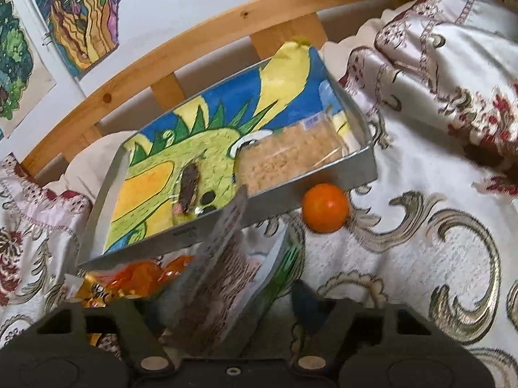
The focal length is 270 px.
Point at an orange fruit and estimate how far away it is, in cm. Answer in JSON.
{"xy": [325, 203], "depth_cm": 17.2}
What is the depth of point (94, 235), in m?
0.34
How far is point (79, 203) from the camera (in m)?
0.40
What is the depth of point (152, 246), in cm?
24.9
